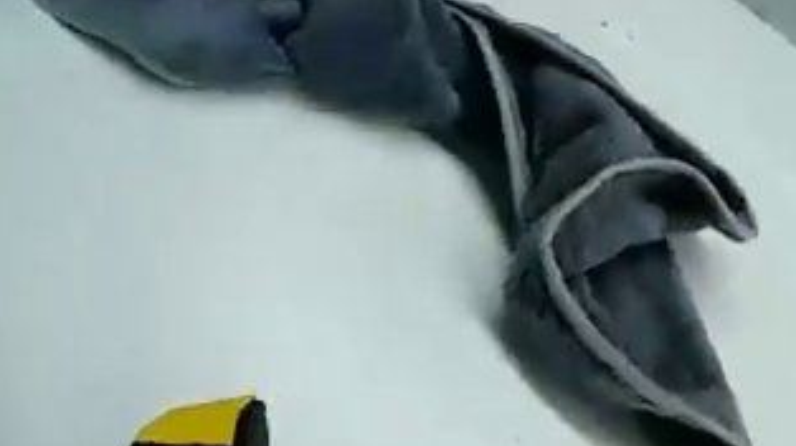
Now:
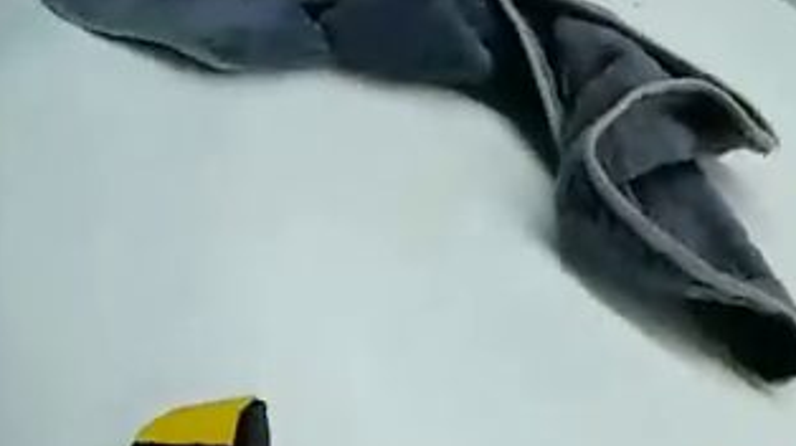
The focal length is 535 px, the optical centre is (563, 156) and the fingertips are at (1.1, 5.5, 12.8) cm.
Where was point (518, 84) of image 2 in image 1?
[486, 132]
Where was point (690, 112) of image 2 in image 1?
[666, 193]
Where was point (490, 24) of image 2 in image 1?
[464, 64]
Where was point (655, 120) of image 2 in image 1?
[625, 200]
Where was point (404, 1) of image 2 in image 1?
[374, 30]
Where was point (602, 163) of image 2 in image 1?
[557, 257]
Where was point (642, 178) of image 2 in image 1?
[602, 266]
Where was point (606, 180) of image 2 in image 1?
[559, 278]
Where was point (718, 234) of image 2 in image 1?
[675, 333]
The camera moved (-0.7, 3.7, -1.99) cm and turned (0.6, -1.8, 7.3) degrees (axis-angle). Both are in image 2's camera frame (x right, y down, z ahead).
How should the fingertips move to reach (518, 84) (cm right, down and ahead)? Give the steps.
In image 1: (486, 132)
Lens distortion: small
With the camera's turn undone = (486, 132) rotated by (-0.6, 1.8, -7.3) degrees = (501, 147)
Parallax in y = 147 - 84 = 63 px
Pixels from centre = 147 - 156 = -9 px
Depth = (focal length × move down - pixels from centre × move ahead) / parallax = (535 × 3.7 - (-9) × (-1.99)) / 63 = (1979.5 - 17.91) / 63 = 1961.59 / 63 = 31.1 cm
Right of the camera = (x - centre x) × depth / focal length = (518 - 563) × 31.1 / 535 = -2.6 cm
Down from the camera = (y - centre y) × depth / focal length = (84 - 156) × 31.1 / 535 = -4.2 cm
Offset = (right, down, depth) - fingertips = (-2.6, -4.2, 31.1) - (1.1, 5.5, 12.8) = (-3.7, -9.7, 18.3) cm
Would the fingertips close on that exact spot? no
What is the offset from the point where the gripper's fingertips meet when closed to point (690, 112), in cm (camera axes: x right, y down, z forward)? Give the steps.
In image 1: (666, 193)
Lens distortion: small
With the camera's turn undone = (666, 193) rotated by (-0.6, 1.8, -7.3) degrees = (688, 184)
Parallax in y = 184 - 112 = 72 px
Pixels from centre = 184 - 156 = 28 px
Depth = (focal length × move down - pixels from centre × move ahead) / parallax = (535 × 3.7 - 28 × (-1.99)) / 72 = (1979.5 - (-55.72)) / 72 = 2035.22 / 72 = 28.3 cm
Right of the camera ≈ 6.9 cm
Down from the camera ≈ -2.4 cm
Offset = (right, down, depth) - fingertips = (6.9, -2.4, 28.3) - (1.1, 5.5, 12.8) = (5.8, -7.9, 15.5) cm
Would the fingertips close on that exact spot? no
